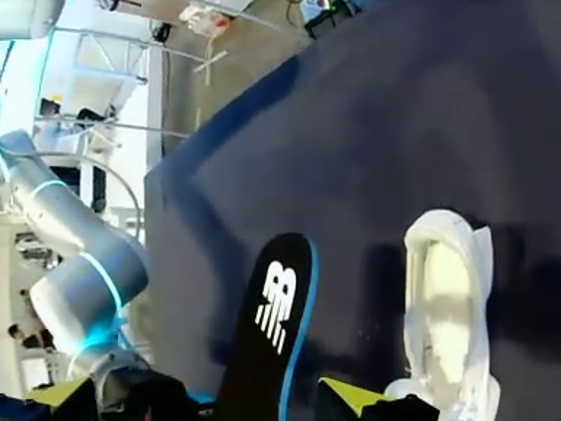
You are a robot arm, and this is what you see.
> Using depth, how far is point <335, 306> from point <117, 54>? Answer in m.
3.46
> Depth reading at point <316, 311>? Answer in m.
0.43
> Depth order question: does point <238, 61> come after point <73, 69> going away from the camera?
No
> Determine the distance from point <73, 69> to point <316, 311>. Answer in m.
3.24
> Nearer to camera: point <127, 220>, or point <335, 306>?
point <335, 306>
> Tell me how far into the scene point <117, 54> sits, measured from the camera. Answer in m.
2.73
> How far apart are point <273, 115> and point <127, 220> in real space, point to point? Answer in m.
1.12
> Camera distance of point <273, 115>? Answer in m.
0.54
